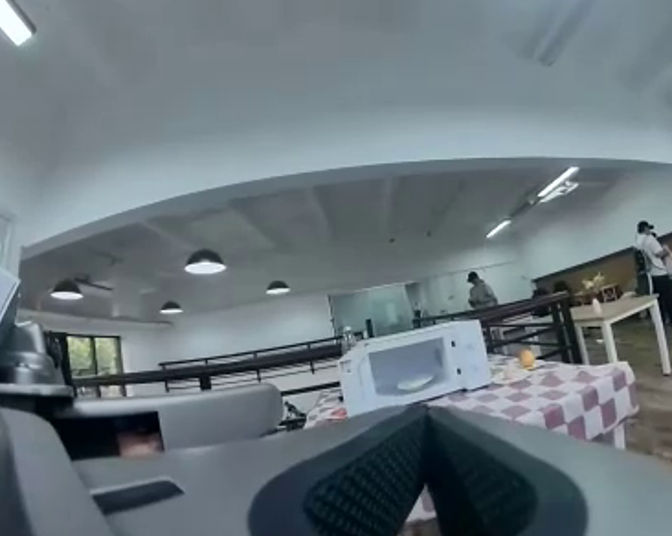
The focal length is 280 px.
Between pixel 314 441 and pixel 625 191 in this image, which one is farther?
pixel 625 191

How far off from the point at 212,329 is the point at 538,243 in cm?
660.6

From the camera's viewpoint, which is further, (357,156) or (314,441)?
(357,156)

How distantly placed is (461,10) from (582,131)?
1652 mm

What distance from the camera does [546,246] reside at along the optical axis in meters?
4.276

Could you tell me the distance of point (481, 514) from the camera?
0.197ft

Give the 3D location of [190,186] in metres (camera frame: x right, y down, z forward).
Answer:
(-1.044, -0.553, 1.936)

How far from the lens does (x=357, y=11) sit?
1.897 m

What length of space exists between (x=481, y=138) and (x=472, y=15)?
126.2 centimetres

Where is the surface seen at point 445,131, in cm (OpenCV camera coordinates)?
(79.3, -107.9, 189.7)

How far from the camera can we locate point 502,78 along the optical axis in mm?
1965

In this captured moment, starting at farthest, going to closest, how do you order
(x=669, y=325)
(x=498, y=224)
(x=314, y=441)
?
(x=498, y=224), (x=669, y=325), (x=314, y=441)

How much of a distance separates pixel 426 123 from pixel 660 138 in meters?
3.274

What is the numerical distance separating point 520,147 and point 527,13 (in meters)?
1.416

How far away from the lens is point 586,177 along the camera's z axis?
324.7 cm

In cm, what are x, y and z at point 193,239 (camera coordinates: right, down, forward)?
(-236.3, -45.1, 464.3)

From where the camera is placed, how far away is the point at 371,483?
75 mm

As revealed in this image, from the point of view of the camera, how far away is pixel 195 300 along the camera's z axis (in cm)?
557.0

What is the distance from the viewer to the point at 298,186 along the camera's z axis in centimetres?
204.3

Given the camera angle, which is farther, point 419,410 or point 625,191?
point 625,191

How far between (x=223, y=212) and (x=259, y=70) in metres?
2.369

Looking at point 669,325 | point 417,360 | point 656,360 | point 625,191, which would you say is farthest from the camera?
point 625,191

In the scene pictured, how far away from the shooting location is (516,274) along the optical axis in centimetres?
456.2
